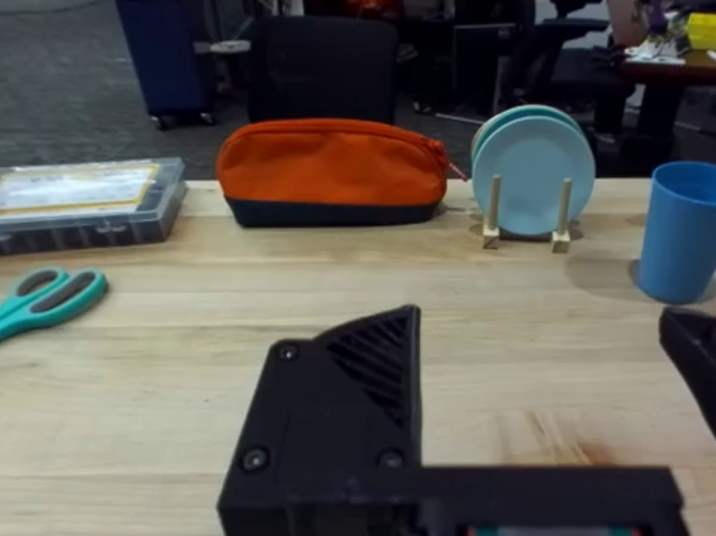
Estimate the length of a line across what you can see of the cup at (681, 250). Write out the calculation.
True size ≈ 12.3 cm
Edge pixels: (664, 303), (711, 163)
Size in the image = √((711 - 664)² + (303 - 163)²) = 148 px
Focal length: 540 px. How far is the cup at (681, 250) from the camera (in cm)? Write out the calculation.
Distance = focal length · true size / size in the image = 540 · 12.3 / 148 = 44.9 cm
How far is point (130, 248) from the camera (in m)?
0.54
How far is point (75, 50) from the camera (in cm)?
447.3
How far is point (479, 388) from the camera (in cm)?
39.2
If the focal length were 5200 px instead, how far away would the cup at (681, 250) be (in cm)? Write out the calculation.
Distance = focal length · true size / size in the image = 5200 · 12.3 / 148 = 432.2 cm
